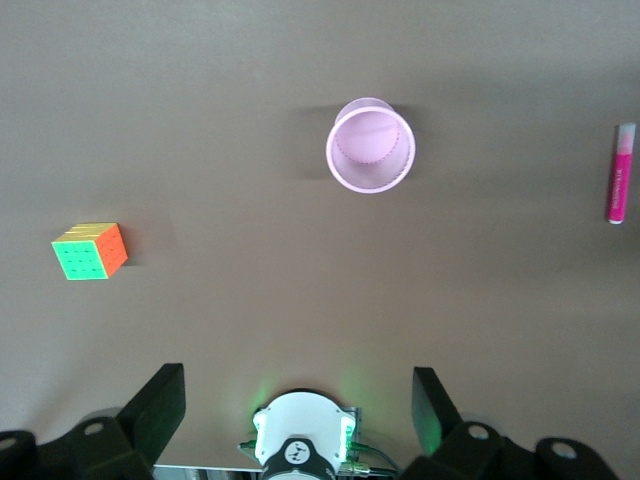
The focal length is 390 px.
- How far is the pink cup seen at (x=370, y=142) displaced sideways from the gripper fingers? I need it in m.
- 0.069 metres to the right
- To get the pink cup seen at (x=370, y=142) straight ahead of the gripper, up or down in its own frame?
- up
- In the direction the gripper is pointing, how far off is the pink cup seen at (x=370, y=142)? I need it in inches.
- 13.1 inches
